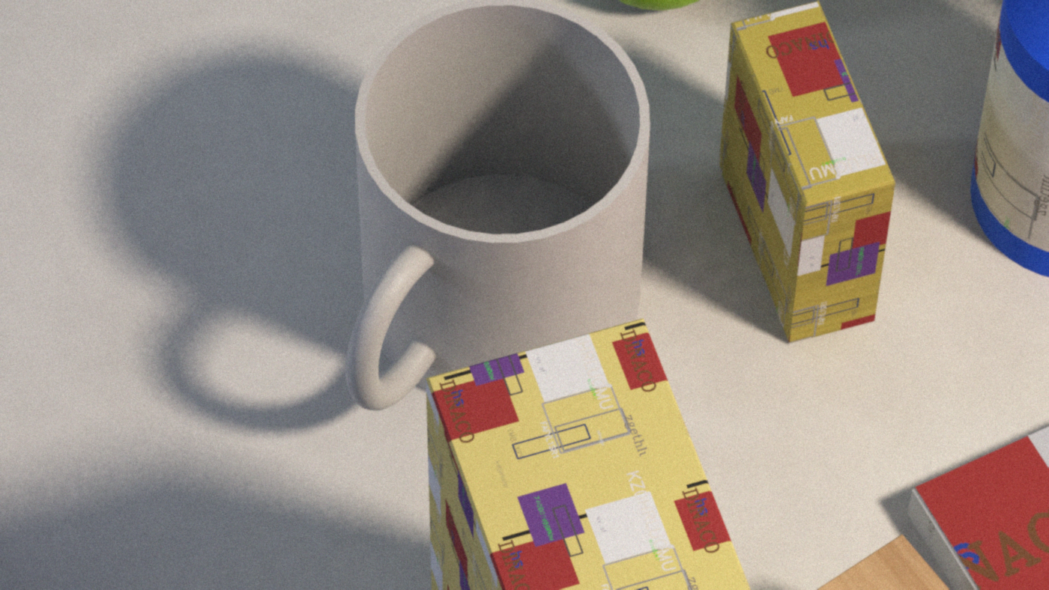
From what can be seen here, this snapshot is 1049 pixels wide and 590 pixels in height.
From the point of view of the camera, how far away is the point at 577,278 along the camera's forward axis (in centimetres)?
127.0

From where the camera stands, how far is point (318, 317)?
134.3 cm

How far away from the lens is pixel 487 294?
49.84 inches

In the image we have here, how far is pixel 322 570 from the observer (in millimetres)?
1295

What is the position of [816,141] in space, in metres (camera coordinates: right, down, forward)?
(0.090, -0.047, 1.279)

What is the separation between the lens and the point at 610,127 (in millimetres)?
1312

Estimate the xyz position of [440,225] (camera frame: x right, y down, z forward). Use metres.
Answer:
(-0.025, -0.021, 1.243)

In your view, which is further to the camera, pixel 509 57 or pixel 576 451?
pixel 509 57

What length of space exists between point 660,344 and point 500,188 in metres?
0.077

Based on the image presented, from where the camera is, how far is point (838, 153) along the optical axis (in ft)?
4.188

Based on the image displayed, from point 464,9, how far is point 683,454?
21.5 cm

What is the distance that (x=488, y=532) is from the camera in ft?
3.649

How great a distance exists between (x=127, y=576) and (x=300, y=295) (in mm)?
114

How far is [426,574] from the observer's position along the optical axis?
4.248 ft

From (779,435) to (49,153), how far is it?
260 millimetres

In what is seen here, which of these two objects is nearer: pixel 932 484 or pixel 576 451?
pixel 576 451

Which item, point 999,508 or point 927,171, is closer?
point 999,508

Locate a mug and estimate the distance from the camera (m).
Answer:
(494, 163), 1.361 m
